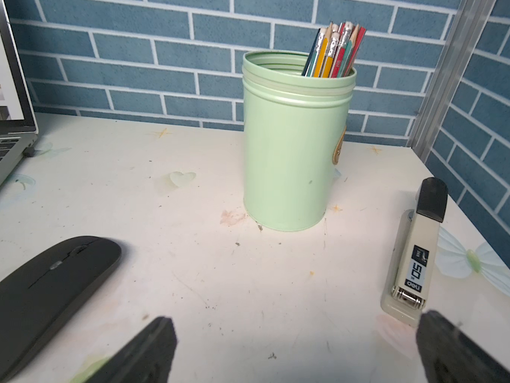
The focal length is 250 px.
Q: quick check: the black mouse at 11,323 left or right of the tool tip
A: left
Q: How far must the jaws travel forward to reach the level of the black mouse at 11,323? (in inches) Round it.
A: roughly 2 inches
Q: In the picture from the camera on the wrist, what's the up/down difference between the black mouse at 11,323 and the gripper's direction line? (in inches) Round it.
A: down: 3 inches
